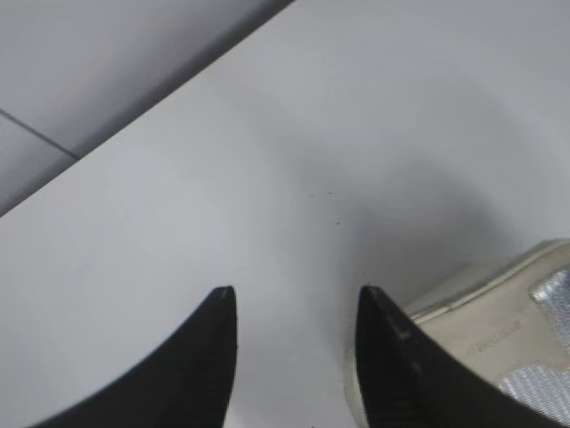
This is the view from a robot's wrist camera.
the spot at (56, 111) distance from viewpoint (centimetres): 44.6
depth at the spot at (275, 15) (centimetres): 52.7
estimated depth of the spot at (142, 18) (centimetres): 43.3
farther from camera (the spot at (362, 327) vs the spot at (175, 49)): spot at (175, 49)
